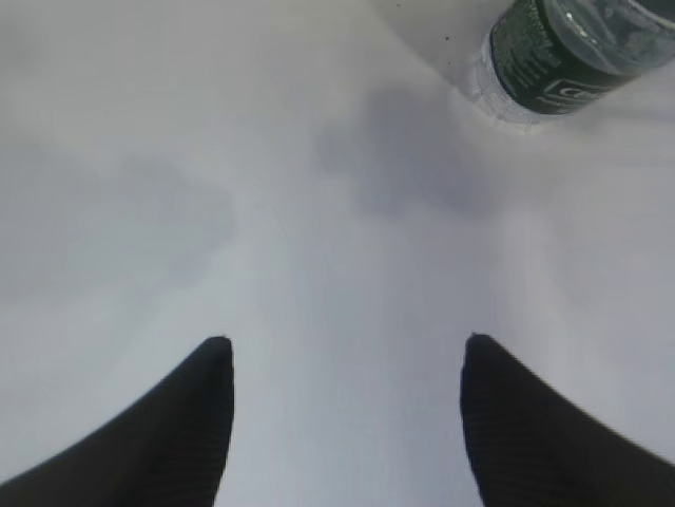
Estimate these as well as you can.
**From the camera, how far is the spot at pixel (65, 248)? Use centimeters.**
About 24.5 cm.

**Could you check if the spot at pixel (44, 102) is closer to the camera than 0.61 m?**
Yep.

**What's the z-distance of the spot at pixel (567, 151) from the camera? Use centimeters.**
About 26.2 cm.

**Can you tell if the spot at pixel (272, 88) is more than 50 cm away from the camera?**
Nope.

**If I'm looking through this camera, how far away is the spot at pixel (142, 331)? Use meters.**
About 0.246 m.

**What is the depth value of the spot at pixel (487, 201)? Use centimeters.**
About 25.8 cm.

